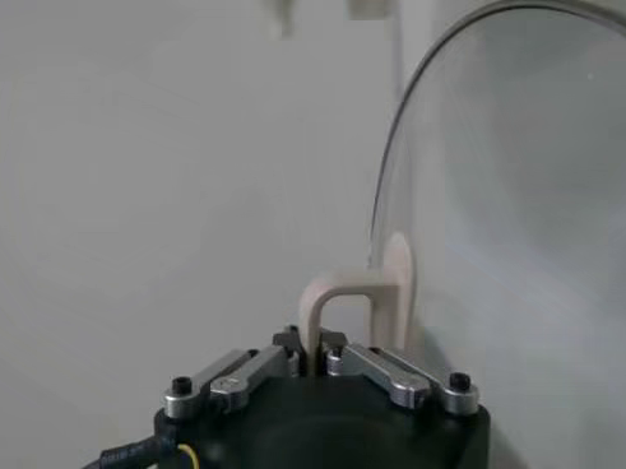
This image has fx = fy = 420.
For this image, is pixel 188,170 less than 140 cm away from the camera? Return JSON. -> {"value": true}
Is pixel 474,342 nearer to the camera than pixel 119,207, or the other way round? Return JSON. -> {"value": "pixel 474,342"}
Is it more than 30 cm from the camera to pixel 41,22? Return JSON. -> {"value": true}
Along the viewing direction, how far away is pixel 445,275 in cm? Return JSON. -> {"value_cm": 52.9}
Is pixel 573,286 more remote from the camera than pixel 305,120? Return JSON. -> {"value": false}
